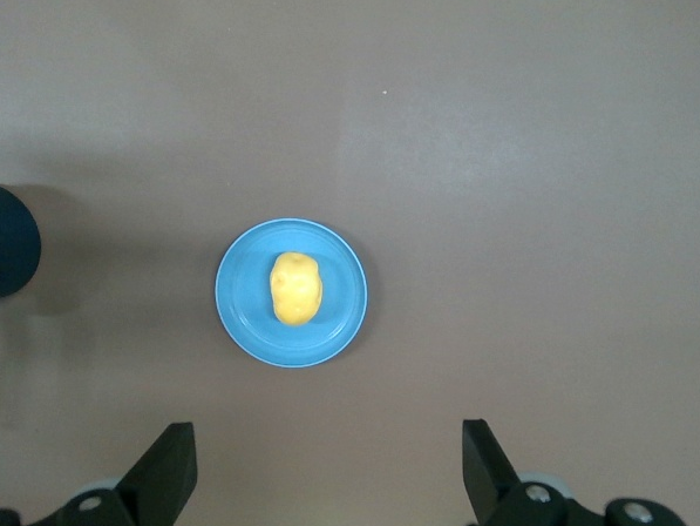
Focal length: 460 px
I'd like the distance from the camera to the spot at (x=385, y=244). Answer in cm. 60 centimetres
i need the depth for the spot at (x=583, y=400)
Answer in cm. 62 centimetres
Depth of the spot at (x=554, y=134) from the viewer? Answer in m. 0.57 metres
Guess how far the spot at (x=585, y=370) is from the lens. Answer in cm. 61 centimetres
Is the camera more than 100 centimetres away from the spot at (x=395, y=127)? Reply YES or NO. NO
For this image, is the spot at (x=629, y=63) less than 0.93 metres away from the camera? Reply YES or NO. YES
